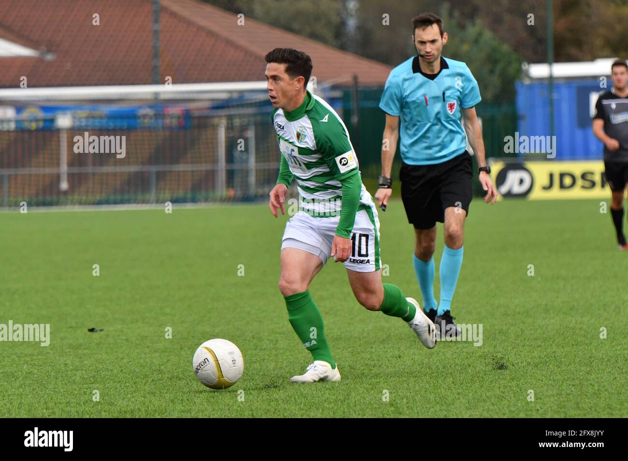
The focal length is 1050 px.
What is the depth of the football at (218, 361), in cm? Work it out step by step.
Edge pixels: (192, 364), (244, 364)
Actual size ≈ 28.9 cm
Apparent size = 244 − 192 = 52 px
Depth = focal length × actual size / apparent size = 1050 × 28.9 / 52 = 583.6 cm
